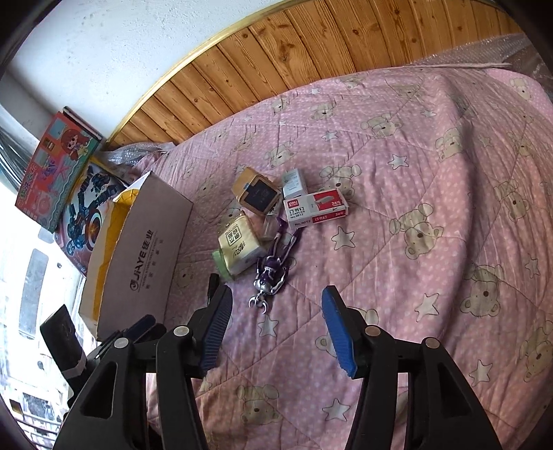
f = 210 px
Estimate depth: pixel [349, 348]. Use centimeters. 7.0 centimeters
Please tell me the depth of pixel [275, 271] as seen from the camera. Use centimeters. 24.5 centimeters
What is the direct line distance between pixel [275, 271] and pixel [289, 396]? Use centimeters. 14.5 centimeters
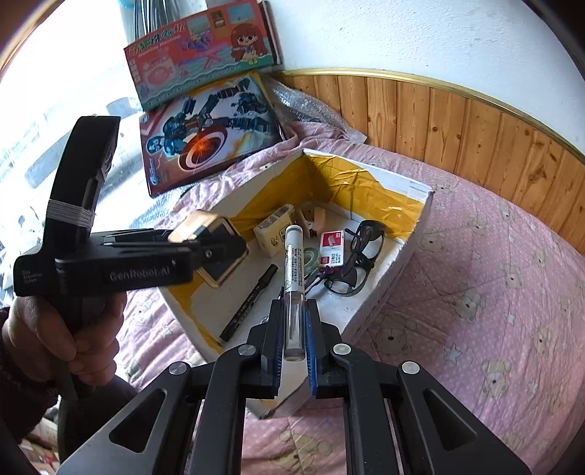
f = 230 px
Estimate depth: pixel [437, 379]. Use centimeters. 19.3 centimeters
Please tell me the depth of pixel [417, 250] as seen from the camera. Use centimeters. 32.4 centimeters
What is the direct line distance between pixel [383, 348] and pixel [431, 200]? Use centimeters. 19.3 centimeters
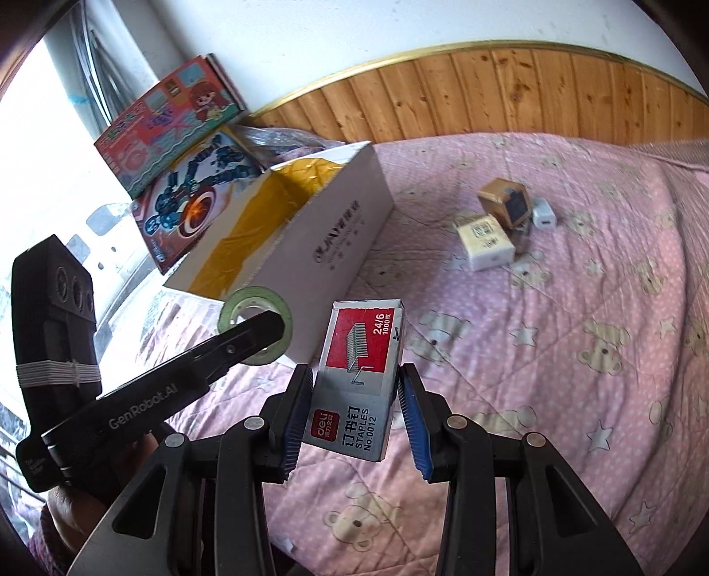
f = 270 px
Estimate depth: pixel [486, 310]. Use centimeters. 25.1 centimeters
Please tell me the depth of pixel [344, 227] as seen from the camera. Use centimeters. 31.6 centimeters
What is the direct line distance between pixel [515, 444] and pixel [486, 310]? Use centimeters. 20.5 centimeters
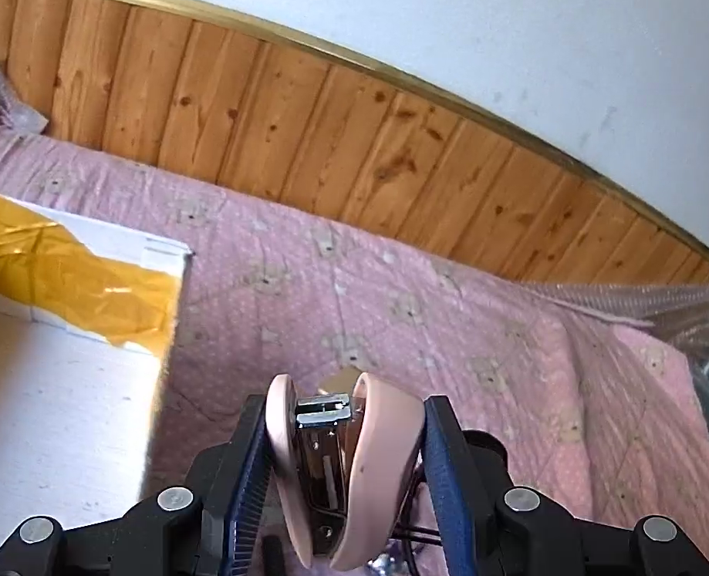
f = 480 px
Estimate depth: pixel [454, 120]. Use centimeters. 59.4 centimeters
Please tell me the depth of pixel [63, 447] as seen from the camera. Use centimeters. 27.6 centimeters
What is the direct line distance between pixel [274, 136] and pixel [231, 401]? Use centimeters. 36.6 centimeters
